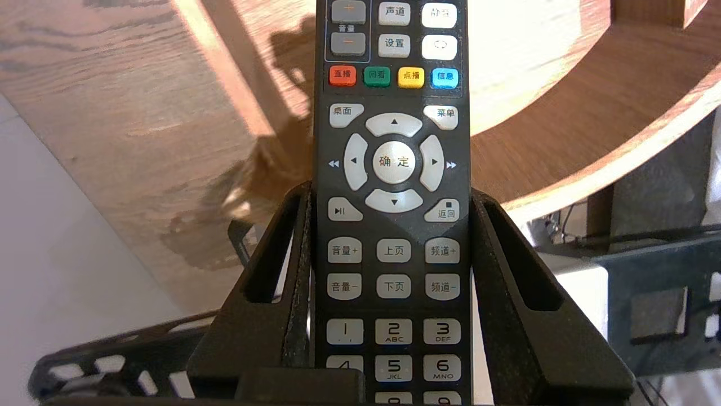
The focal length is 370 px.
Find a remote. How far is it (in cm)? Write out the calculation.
Pixel: (391, 185)
Edges: (315, 202), (468, 202)
Apparent size = 468 - 315 = 153 px
Actual size ~ 4.0 cm
Distance = focal length * actual size / apparent size = 370 * 4.0 / 153 = 9.7 cm
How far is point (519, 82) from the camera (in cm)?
28.6
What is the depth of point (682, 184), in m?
0.597
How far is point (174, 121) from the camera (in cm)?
78.7
